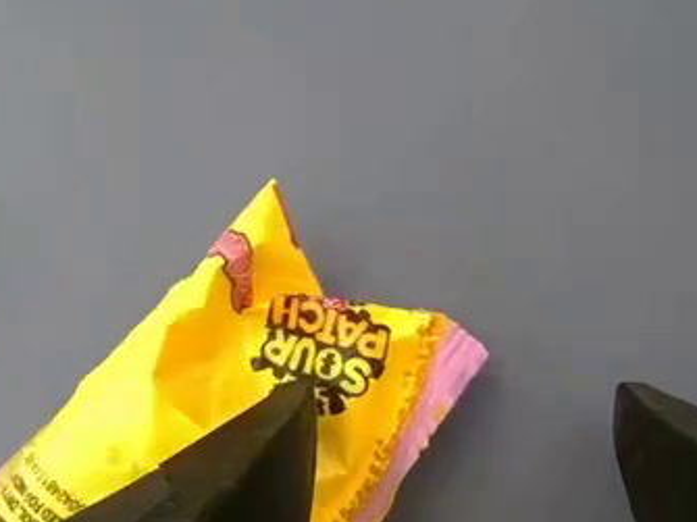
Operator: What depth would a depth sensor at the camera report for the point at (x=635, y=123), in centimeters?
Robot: 13.1 centimeters
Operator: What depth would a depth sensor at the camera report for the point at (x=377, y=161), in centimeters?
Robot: 14.8 centimeters
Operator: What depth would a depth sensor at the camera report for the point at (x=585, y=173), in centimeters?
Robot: 12.9 centimeters
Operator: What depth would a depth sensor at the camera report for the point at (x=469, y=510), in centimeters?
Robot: 10.9 centimeters
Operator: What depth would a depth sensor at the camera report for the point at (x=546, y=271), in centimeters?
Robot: 12.3 centimeters
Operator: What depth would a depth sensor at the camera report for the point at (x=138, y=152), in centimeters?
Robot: 17.6 centimeters
